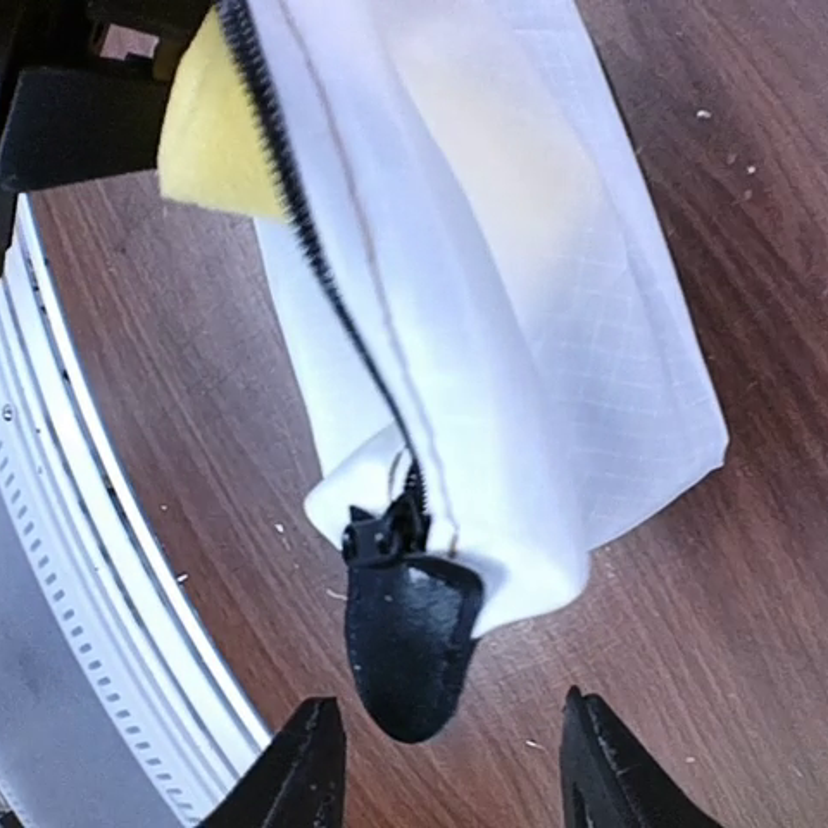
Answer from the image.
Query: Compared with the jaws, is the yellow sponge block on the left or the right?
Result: left
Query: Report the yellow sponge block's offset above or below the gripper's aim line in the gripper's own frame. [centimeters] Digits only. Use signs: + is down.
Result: -9.0
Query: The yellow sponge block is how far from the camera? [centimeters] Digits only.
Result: 6.3
